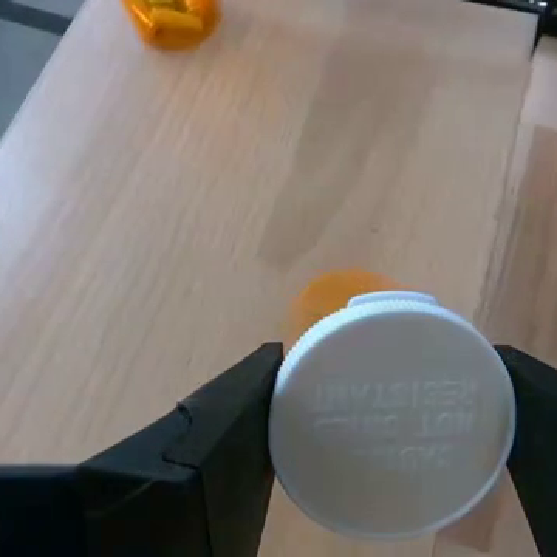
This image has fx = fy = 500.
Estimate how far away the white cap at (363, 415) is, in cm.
9.0
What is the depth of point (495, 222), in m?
0.180
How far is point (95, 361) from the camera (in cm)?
16.6
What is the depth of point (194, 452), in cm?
6.2
